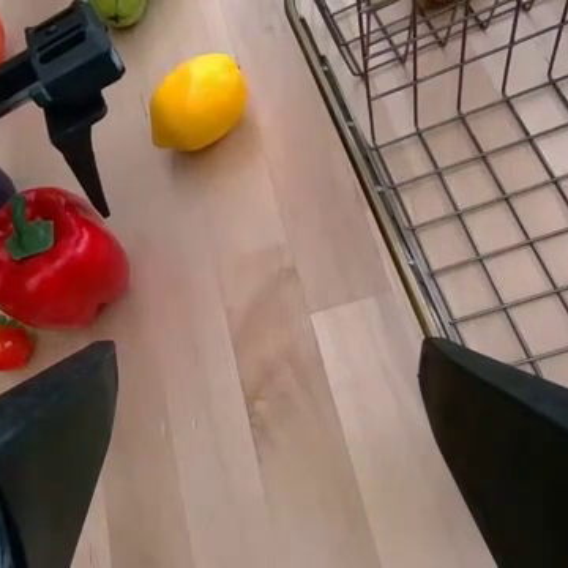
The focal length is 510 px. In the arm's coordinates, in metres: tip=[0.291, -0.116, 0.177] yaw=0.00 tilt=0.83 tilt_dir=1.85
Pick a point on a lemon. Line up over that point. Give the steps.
Lemon: pixel (199, 100)
Going straight down, the gripper lands at: (335, 456)
Error right in the image: about -0.058 m
Error up in the image: about 0.205 m
Image right, in the arm's axes = (cos(yaw), sin(yaw)) = (cos(0.00), sin(0.00)) = (1.000, 0.000)
Image up, in the arm's axes = (-sin(yaw), cos(yaw)) = (0.000, 1.000)
Move = error right * image right + error up * image up = -0.058 * (1.000, 0.000) + 0.205 * (0.000, 1.000) = (-0.058, 0.205) m
Goal = tip + move = (0.291, -0.116) + (-0.058, 0.205) = (0.233, 0.089) m
Length of the move = sqrt((-0.058)^2 + 0.205^2) = 0.213 m
Lined up already (within 0.02 m)? 0.213 >= 0.02, so no
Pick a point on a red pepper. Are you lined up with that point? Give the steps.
Red pepper: pixel (48, 253)
Going straight down, the gripper lands at: (335, 456)
Error right in the image: about -0.136 m
Error up in the image: about 0.100 m
Image right, in the arm's axes = (cos(yaw), sin(yaw)) = (cos(0.00), sin(0.00)) = (1.000, 0.000)
Image up, in the arm's axes = (-sin(yaw), cos(yaw)) = (0.000, 1.000)
Move = error right * image right + error up * image up = -0.136 * (1.000, 0.000) + 0.100 * (0.000, 1.000) = (-0.136, 0.100) m
Goal = tip + move = (0.291, -0.116) + (-0.136, 0.100) = (0.155, -0.016) m
Length of the move = sqrt((-0.136)^2 + 0.100^2) = 0.169 m
Lined up (within 0.02 m)? 0.169 >= 0.02, so no
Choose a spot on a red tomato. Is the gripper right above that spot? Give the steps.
Red tomato: pixel (2, 340)
Going straight down, the gripper lands at: (335, 456)
Error right in the image: about -0.196 m
Error up in the image: about 0.072 m
Image right, in the arm's axes = (cos(yaw), sin(yaw)) = (cos(0.00), sin(0.00)) = (1.000, 0.000)
Image up, in the arm's axes = (-sin(yaw), cos(yaw)) = (0.000, 1.000)
Move = error right * image right + error up * image up = -0.196 * (1.000, 0.000) + 0.072 * (0.000, 1.000) = (-0.196, 0.072) m
Goal = tip + move = (0.291, -0.116) + (-0.196, 0.072) = (0.095, -0.044) m
Length of the move = sqrt((-0.196)^2 + 0.072^2) = 0.209 m
Lined up (within 0.02 m)? 0.209 >= 0.02, so no
